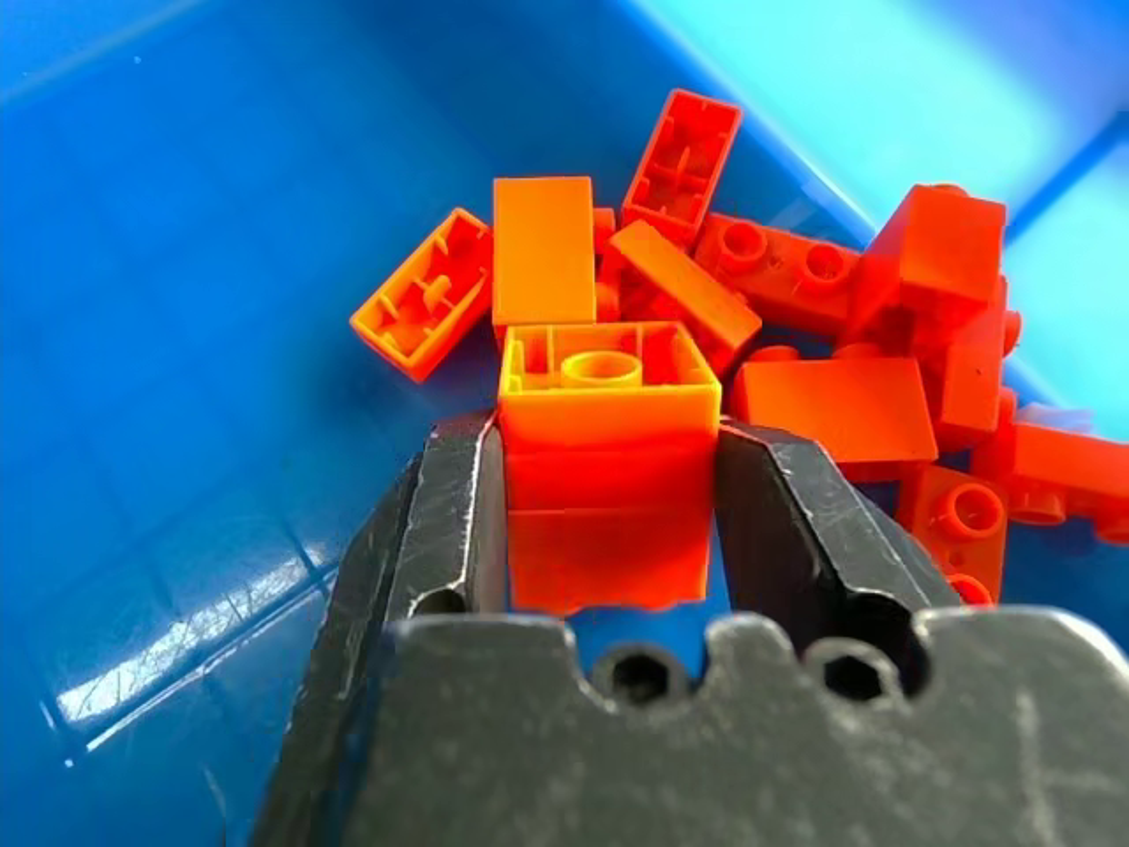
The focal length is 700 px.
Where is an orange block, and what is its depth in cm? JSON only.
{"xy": [604, 450], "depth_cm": 9.9}
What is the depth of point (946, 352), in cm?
12.7
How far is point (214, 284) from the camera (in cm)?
15.0
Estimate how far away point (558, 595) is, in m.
0.110
